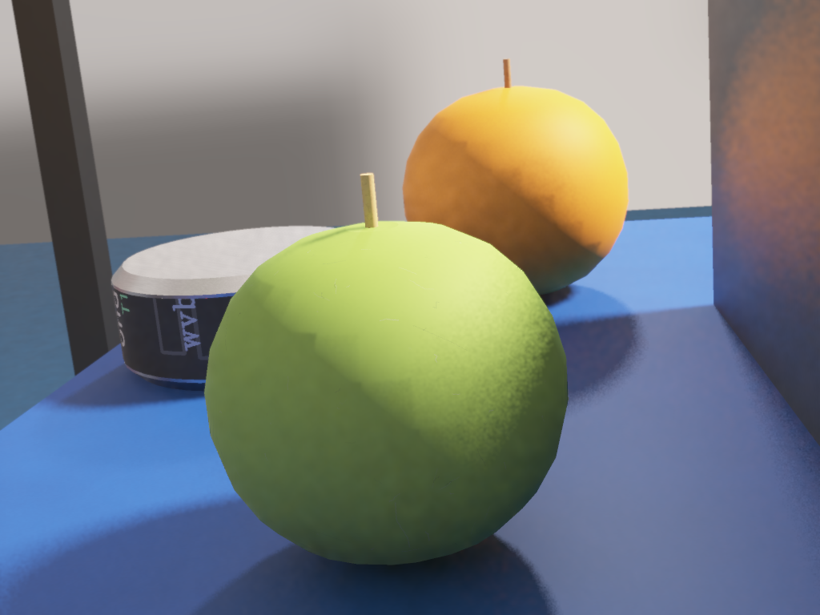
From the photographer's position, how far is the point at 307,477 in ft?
0.648

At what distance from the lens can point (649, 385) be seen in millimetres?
315

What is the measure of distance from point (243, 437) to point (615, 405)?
0.129 meters

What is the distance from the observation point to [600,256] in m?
0.404

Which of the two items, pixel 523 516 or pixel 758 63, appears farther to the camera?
pixel 758 63

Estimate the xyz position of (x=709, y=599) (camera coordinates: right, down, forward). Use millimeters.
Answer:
(54, 52, 203)

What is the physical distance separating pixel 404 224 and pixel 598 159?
0.598 feet

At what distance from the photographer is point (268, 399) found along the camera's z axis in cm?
19.8

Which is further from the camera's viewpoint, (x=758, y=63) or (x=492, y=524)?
(x=758, y=63)

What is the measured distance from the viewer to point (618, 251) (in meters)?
0.479

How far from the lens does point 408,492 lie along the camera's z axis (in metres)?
0.196

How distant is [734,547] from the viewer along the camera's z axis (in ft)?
0.724

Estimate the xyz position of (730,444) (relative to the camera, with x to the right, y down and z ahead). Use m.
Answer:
(0.076, 0.033, 0.270)

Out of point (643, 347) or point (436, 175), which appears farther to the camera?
point (436, 175)

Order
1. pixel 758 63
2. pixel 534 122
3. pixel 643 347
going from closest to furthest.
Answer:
pixel 758 63, pixel 643 347, pixel 534 122

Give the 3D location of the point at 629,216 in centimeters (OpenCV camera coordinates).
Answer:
(87.0, -36.0, 450.0)

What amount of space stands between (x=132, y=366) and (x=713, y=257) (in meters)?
0.194

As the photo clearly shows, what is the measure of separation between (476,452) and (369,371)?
2.4 cm

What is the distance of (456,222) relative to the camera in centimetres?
38.7

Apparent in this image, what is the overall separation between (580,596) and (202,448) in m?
0.125

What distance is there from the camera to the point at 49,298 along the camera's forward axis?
397.7 centimetres

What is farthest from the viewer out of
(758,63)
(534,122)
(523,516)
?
(534,122)

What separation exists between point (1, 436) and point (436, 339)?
0.577ft
